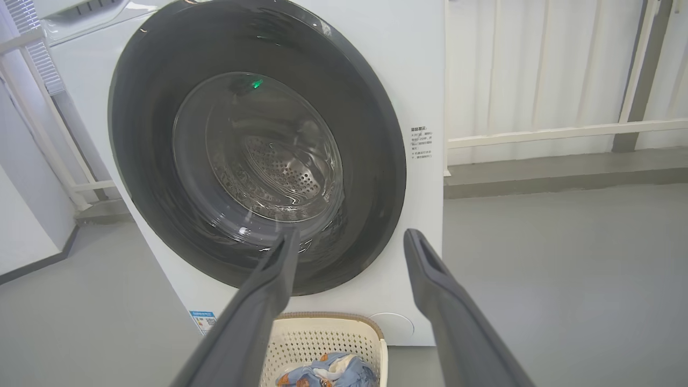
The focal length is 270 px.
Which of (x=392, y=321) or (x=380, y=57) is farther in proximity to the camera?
(x=392, y=321)

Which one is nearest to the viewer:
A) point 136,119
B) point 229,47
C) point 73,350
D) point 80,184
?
point 229,47

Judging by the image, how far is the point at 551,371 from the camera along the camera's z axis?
52.3 centimetres

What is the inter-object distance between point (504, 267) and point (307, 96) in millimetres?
775

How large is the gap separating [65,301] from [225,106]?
121.9 cm

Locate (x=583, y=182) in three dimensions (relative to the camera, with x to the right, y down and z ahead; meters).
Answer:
(1.044, -0.132, 1.111)

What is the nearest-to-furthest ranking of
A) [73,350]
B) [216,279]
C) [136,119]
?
[136,119] → [216,279] → [73,350]

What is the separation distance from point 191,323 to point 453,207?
1086 mm

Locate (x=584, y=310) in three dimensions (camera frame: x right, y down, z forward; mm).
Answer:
(599, 241, 631)

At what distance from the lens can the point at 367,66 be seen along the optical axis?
321 millimetres

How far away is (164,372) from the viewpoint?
2.173 ft

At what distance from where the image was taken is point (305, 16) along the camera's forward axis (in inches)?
11.93

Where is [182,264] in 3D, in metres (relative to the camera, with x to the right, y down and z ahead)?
(-0.345, 0.112, 0.575)

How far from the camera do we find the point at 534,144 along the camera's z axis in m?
1.31

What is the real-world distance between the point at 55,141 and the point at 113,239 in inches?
30.35

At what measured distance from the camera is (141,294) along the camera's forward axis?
0.99 metres

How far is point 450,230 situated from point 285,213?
73.7 centimetres

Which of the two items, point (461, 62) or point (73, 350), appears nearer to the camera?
point (73, 350)

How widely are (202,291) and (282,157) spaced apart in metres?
0.38

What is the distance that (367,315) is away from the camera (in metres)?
0.57

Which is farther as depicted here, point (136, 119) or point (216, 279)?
point (216, 279)

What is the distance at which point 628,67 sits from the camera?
1029 mm

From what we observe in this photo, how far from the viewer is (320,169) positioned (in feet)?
1.52
